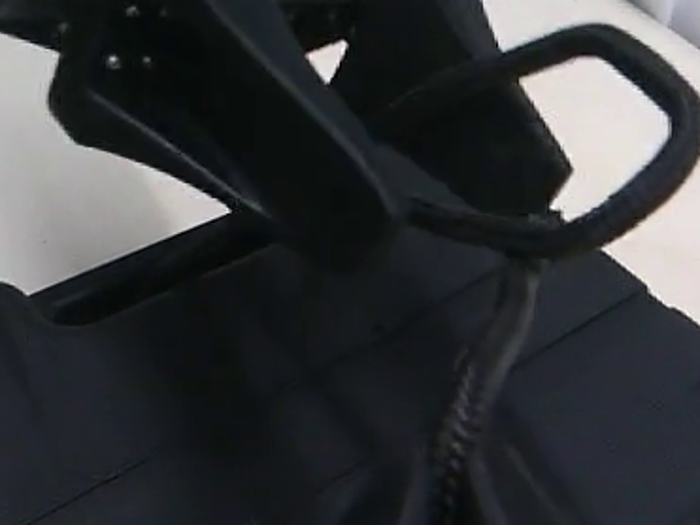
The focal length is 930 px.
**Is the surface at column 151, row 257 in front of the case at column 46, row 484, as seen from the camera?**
no

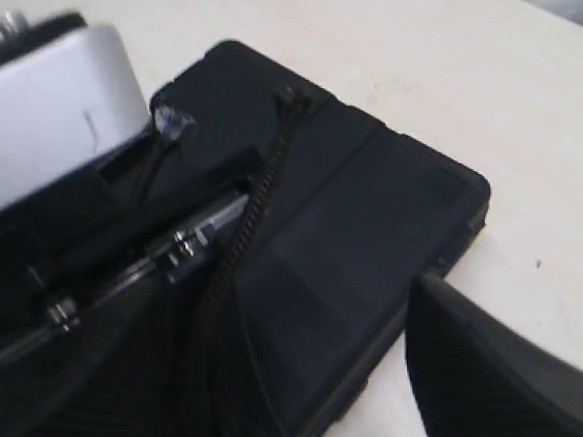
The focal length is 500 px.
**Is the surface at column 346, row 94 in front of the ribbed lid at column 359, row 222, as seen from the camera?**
no

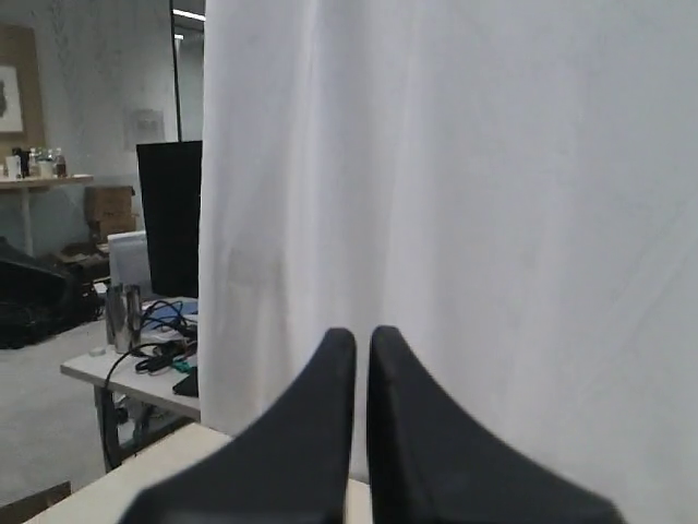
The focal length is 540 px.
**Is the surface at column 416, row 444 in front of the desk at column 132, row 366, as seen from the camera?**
yes

